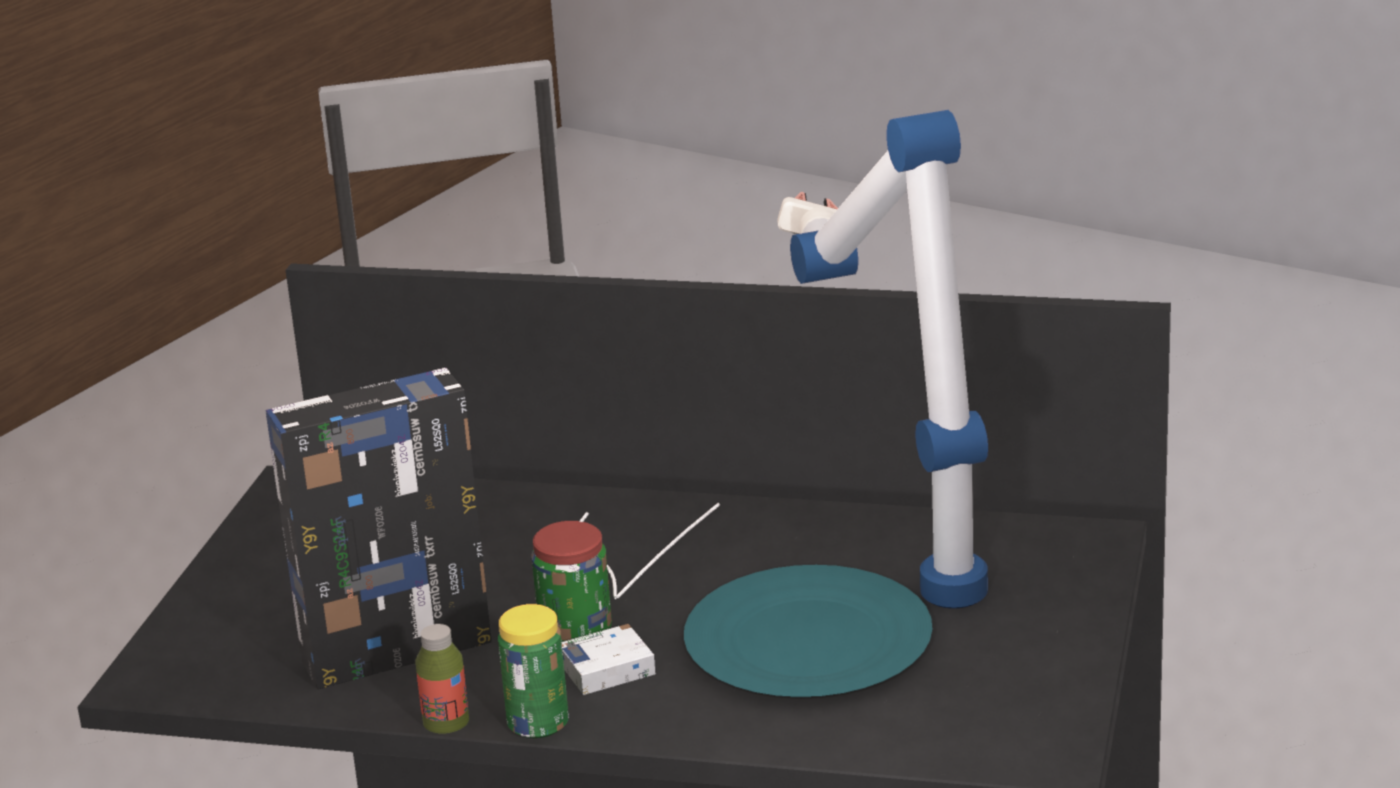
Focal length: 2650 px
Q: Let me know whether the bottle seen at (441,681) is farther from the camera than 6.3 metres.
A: no
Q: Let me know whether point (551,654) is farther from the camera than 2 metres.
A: yes
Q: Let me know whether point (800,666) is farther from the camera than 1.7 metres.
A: yes
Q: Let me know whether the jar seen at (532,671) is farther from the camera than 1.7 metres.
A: yes
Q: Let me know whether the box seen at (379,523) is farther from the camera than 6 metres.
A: no
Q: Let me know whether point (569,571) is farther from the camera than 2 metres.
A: yes
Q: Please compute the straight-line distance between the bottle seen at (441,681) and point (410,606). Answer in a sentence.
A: Point (410,606) lies at a distance from the bottle seen at (441,681) of about 0.14 metres.
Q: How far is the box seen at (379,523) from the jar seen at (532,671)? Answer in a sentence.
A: From the box seen at (379,523) to the jar seen at (532,671) it is 0.24 metres.
